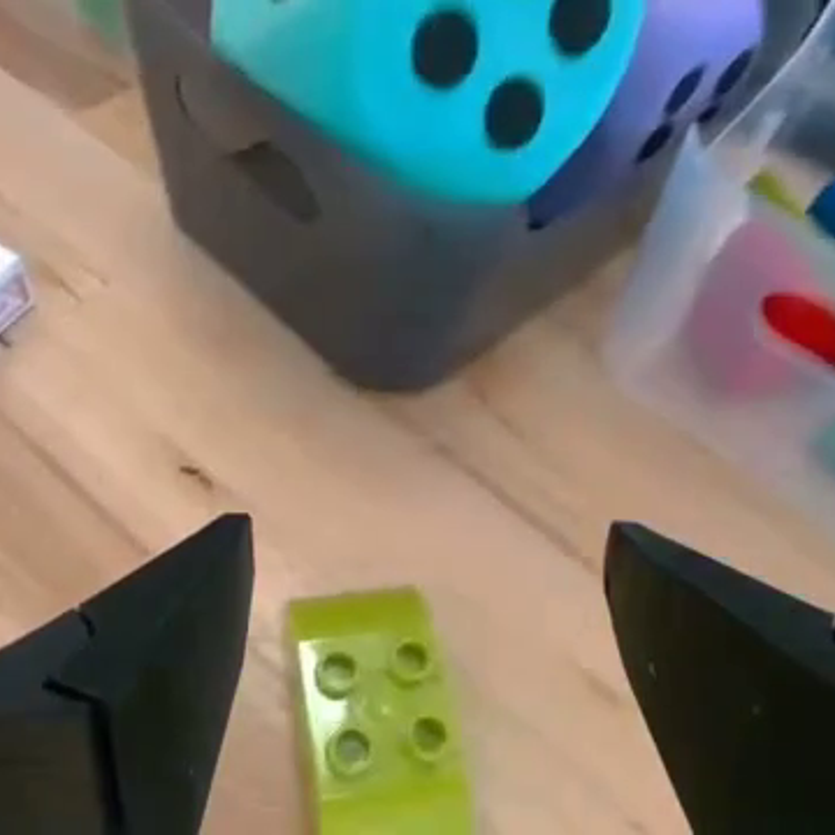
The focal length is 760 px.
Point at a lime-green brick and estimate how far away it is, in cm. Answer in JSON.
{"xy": [369, 694], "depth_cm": 15.9}
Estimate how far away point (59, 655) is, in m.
0.065
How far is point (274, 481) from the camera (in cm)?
20.9
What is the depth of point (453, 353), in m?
0.222
